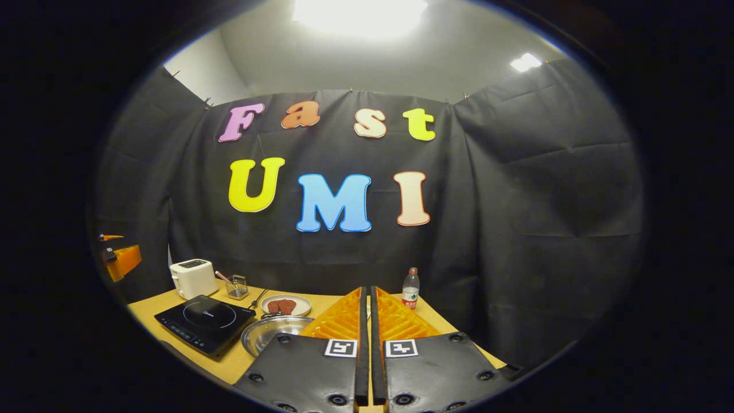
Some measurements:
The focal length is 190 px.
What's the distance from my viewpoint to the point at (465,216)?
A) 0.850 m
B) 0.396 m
A) 0.850 m
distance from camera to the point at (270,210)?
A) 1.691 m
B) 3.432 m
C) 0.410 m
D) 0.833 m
D) 0.833 m
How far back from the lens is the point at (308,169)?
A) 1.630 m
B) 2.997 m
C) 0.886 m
C) 0.886 m
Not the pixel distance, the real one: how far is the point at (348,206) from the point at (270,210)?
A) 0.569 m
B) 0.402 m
B) 0.402 m
